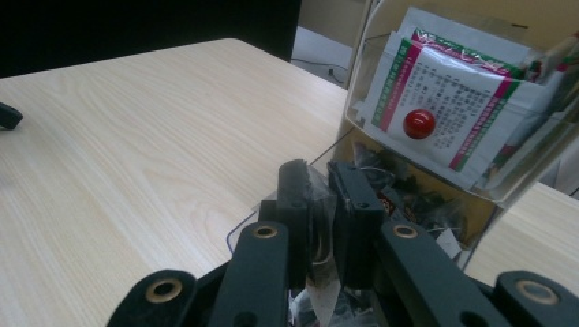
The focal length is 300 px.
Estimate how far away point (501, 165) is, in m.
0.166
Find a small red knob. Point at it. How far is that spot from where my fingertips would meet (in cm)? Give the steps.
Where the fingertips would meet: at (312, 180), depth ≈ 11.2 cm
Small red knob: at (418, 126), depth ≈ 16.9 cm
Forward = object depth − fingertip depth = 16.9 − 11.2 = 5.7 cm
Right of the fingertips ≈ 6.5 cm
Down from the fingertips ≈ -2.8 cm
Straight-line distance = √(forward² + right² + down²) = √(5.7² + 6.5² + (-2.8)²) = 9.1 cm
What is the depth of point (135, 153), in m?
0.323
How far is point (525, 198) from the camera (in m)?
0.353
